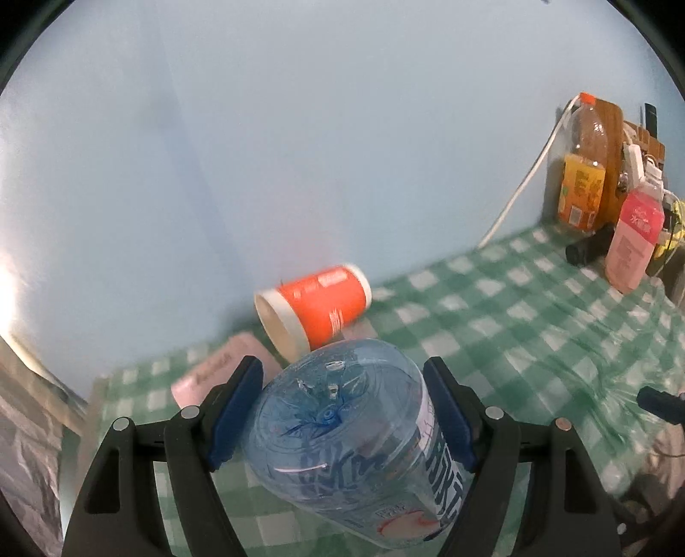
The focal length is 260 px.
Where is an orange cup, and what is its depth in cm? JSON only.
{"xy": [300, 314], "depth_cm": 24.2}
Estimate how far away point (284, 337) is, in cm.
29.5
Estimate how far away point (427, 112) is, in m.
0.240
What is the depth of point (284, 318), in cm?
23.3
